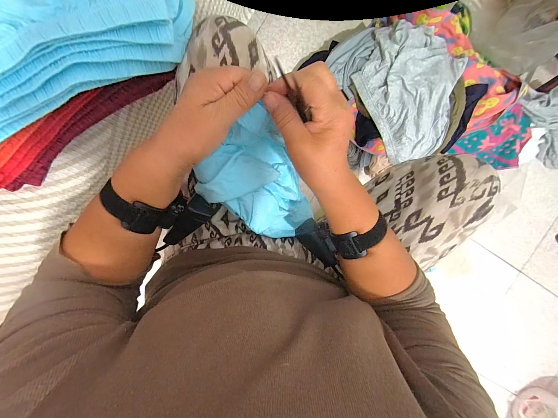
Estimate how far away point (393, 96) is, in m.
0.59
